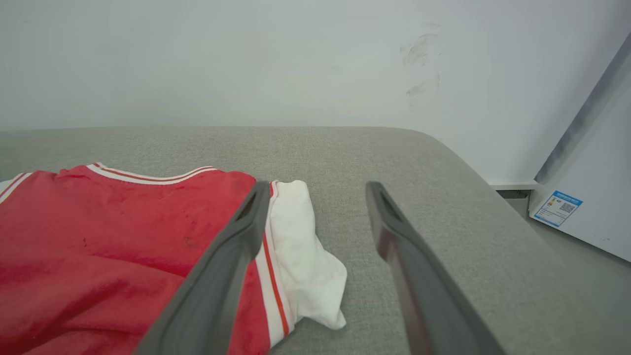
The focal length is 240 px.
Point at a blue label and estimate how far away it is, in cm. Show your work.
Location: (556, 208)
Opposite edges: (542, 222), (569, 195)
Span in pixels = √((569 - 542)² + (222 - 195)²) = 38 px
Physical span ≈ 11.3 cm
Distance from the camera = focal length · physical span / span in pixels = 240 · 11.3 / 38 = 71.4 cm
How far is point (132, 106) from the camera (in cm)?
55.6
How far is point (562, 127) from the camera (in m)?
0.69
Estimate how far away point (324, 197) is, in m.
0.27
